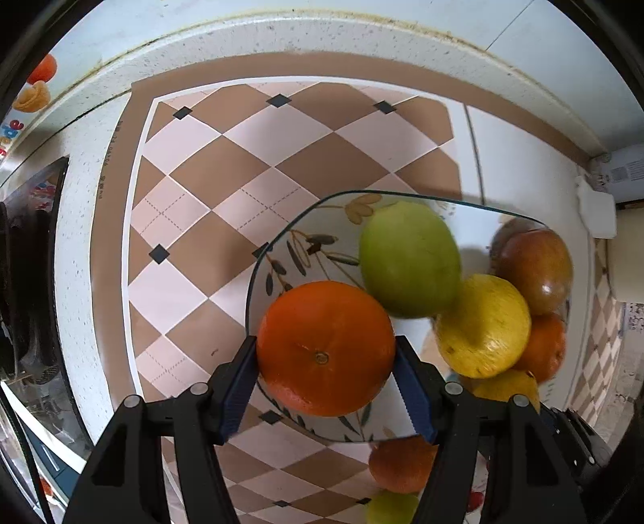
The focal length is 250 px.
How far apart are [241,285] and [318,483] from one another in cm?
18.8

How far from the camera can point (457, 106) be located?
16.3 cm

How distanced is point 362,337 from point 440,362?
104mm

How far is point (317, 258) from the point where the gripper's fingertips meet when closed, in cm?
4.7

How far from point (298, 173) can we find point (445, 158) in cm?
11.6

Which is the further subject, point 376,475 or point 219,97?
point 219,97

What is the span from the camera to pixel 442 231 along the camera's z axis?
0.102 metres

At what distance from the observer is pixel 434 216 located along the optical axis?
0.105 metres

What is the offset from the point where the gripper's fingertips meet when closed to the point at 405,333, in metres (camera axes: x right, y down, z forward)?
(0.056, 0.005, 0.026)

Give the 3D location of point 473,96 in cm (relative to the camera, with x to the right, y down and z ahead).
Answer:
(15.0, -17.8, 16.3)

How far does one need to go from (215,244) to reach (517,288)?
20.2 cm

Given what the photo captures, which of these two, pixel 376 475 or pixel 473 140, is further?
pixel 473 140

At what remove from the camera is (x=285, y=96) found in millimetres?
154

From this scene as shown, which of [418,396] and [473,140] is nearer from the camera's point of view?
[418,396]

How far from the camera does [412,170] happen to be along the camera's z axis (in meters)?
0.161

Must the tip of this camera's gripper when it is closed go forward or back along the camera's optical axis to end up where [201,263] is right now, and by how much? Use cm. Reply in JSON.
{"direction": "forward", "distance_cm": 2.4}

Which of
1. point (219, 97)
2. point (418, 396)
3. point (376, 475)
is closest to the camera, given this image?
point (418, 396)

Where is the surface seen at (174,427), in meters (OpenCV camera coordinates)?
(-0.040, 0.041, 0.048)

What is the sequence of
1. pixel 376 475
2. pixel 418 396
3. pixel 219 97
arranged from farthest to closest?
pixel 219 97, pixel 376 475, pixel 418 396

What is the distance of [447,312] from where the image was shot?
0.122 m

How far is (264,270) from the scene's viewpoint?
0.428 feet

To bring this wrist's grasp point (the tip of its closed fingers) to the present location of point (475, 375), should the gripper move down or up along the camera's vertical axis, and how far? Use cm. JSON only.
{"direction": "down", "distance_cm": 2.3}

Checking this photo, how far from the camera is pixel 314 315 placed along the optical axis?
93mm

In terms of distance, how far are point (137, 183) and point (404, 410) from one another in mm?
272

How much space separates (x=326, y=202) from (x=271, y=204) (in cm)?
4.5

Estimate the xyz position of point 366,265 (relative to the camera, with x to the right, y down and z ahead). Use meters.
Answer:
(0.020, -0.004, 0.118)

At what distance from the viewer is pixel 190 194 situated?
5.99 inches
